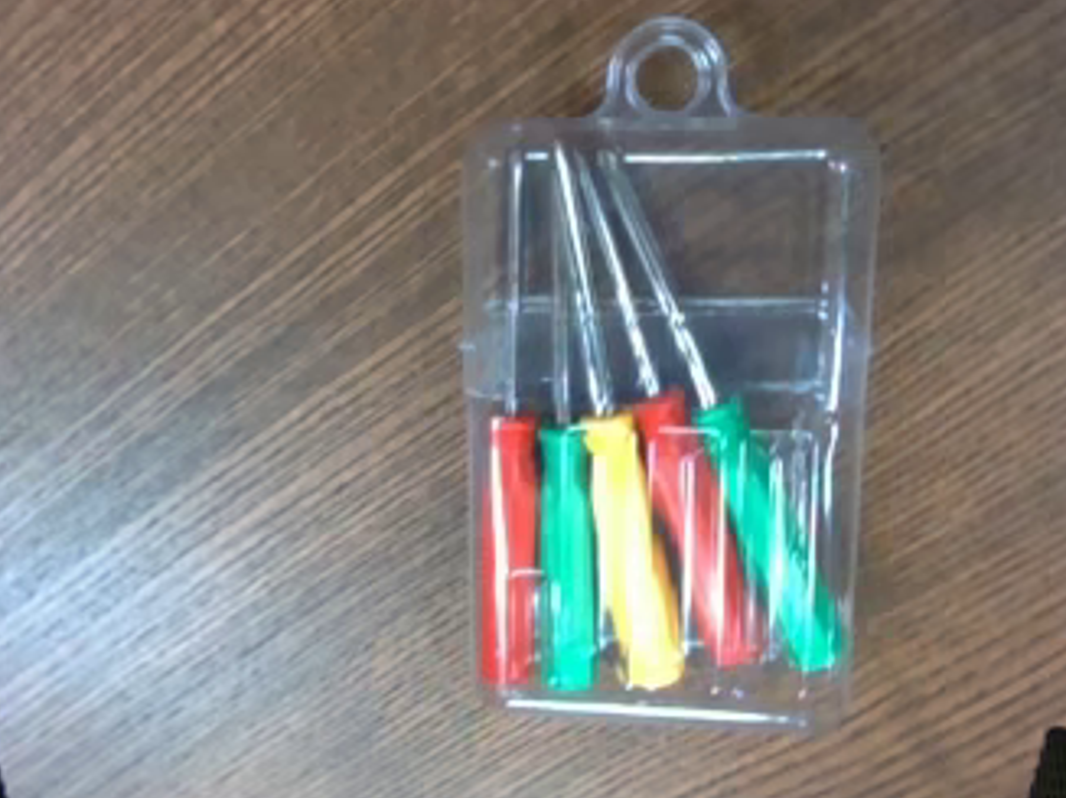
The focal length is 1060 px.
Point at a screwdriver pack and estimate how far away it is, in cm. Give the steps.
Position in the image: (669, 226)
Opposite edges: (649, 718), (678, 22)
Size in pixels = √((678 − 649)² + (718 − 22)²) = 697 px
Physical size ≈ 13.9 cm
Depth = focal length × physical size ÷ size in pixels = 1060 × 13.9 ÷ 697 = 21.1 cm
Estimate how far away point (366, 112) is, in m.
0.206
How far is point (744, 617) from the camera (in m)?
0.197
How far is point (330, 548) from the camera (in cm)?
22.4
